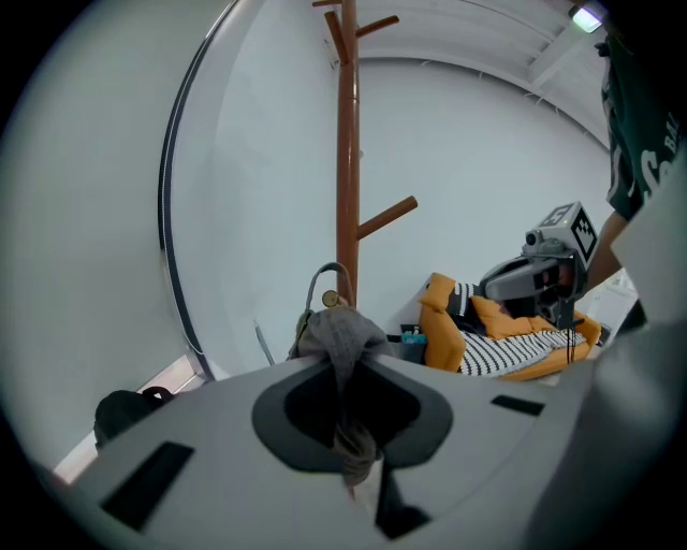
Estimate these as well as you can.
the spot at [301, 232] or the spot at [449, 290] nearer to camera -> The spot at [301, 232].
Who's farther from the camera here, the spot at [312, 160] or the spot at [392, 276]? -> The spot at [392, 276].
Based on this photo, what's the distance between the spot at [428, 329] and the spot at [312, 160] (m)? -> 1.273 metres.
depth from camera for the spot at [428, 329]
[m] -> 1.019 metres.
What is the depth value of the spot at [264, 272] (m)? -> 0.525 metres.
How far away from the viewer does the spot at [487, 324] sit (m)? -> 0.871 metres.
